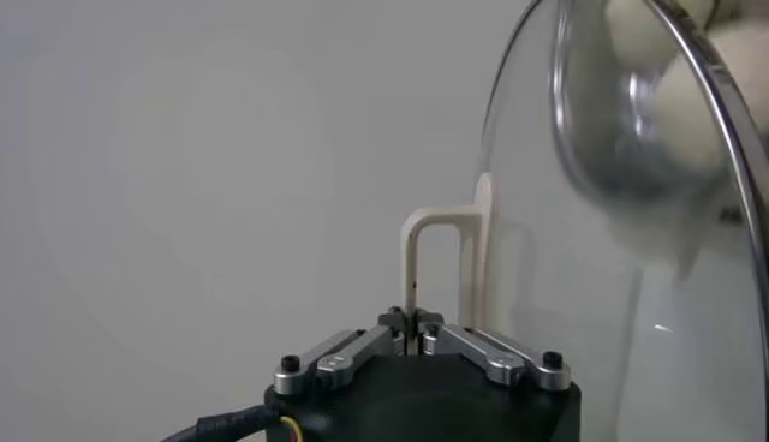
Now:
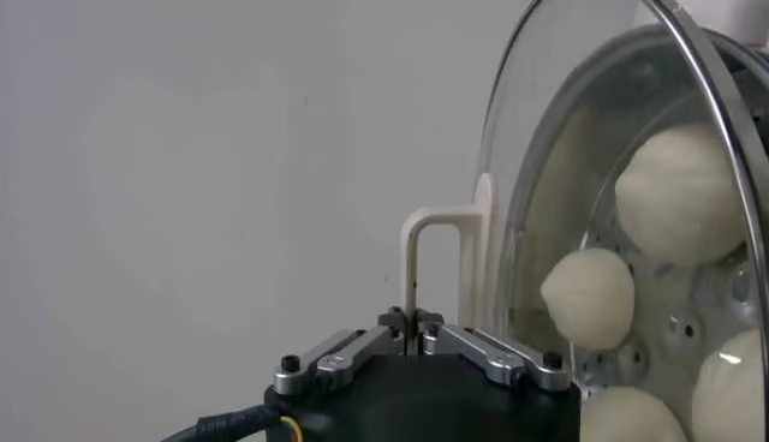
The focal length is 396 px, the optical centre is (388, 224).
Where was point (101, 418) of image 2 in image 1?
[153, 290]
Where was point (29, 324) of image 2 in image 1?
[77, 201]
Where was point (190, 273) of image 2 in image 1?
[226, 131]
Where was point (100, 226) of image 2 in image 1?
[134, 92]
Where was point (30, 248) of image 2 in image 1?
[69, 122]
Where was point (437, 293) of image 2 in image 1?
[478, 126]
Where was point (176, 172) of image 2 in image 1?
[203, 25]
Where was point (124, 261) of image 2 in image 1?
[160, 125]
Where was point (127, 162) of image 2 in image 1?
[155, 21]
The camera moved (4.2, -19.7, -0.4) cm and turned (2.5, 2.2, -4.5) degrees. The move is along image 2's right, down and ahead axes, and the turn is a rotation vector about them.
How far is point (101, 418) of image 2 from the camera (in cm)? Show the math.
Same point in image 1: (153, 290)
Lens distortion: small
With the camera's turn undone = (153, 290) rotated by (-2.5, -2.2, 4.5) degrees = (125, 290)
Shift in y = 290 - 418 = -128 px
Pixels from centre = 290 - 224 = 66 px
Depth = (focal length * move down - pixels from centre * move ahead) / shift = (396 * (-19.7) - 66 * (-0.4)) / (-128) = (-7801.2 - (-26.4)) / (-128) = -7774.8 / (-128) = 60.7 cm
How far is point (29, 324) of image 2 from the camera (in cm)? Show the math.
Same point in image 1: (77, 201)
Lens distortion: small
With the camera's turn undone = (77, 201) rotated by (-2.5, -2.2, 4.5) degrees = (55, 192)
Shift in y = 192 - 324 = -132 px
Pixels from centre = 192 - 224 = -32 px
Depth = (focal length * move down - pixels from centre * move ahead) / shift = (396 * (-19.7) - (-32) * (-0.4)) / (-132) = (-7801.2 - 12.8) / (-132) = -7814 / (-132) = 59.2 cm
